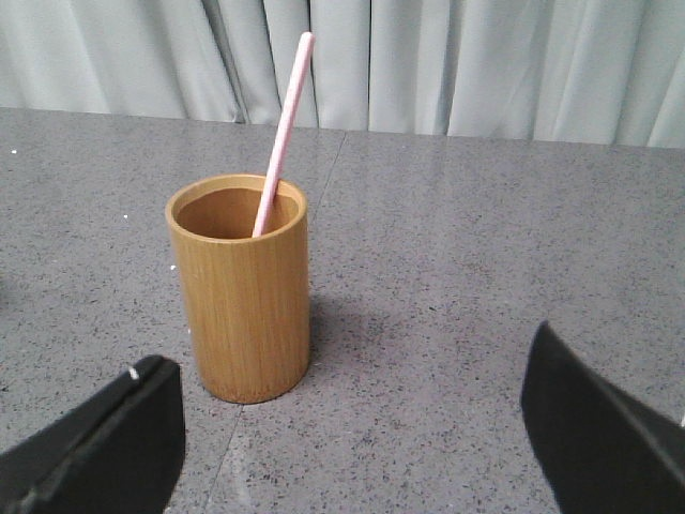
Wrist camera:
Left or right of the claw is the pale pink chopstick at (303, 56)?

Left.

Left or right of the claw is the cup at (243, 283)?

Left.

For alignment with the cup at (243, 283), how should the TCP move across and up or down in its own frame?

5.8 centimetres left and 5.3 centimetres down.

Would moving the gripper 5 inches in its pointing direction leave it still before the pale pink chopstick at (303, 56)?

Yep.

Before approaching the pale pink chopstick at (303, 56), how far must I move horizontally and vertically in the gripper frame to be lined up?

2.6 centimetres left and 6.5 centimetres up.

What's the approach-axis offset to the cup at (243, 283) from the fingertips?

Approximately 17.1 centimetres.

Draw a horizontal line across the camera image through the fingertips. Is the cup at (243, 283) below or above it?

Above.

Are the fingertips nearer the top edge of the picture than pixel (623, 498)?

Yep.

